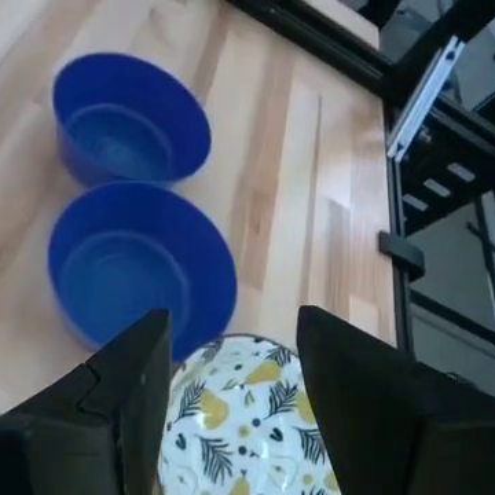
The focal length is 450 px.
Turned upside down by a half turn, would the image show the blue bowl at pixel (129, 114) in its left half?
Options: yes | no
no
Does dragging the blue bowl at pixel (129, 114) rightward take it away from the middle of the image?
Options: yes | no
no
